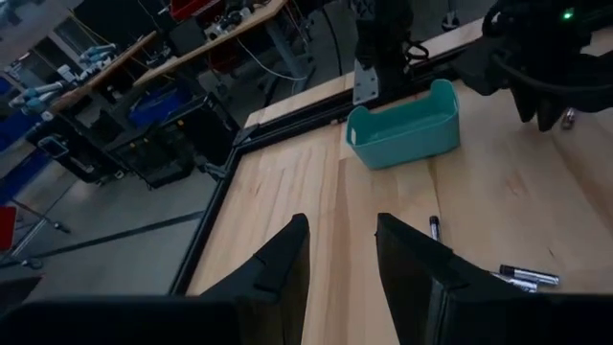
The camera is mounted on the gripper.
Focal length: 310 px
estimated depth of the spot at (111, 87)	3.355 m
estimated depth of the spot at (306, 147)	0.602 m
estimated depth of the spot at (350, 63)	2.531 m
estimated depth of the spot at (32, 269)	3.025 m
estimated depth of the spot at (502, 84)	0.302 m
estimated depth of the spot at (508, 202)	0.331 m
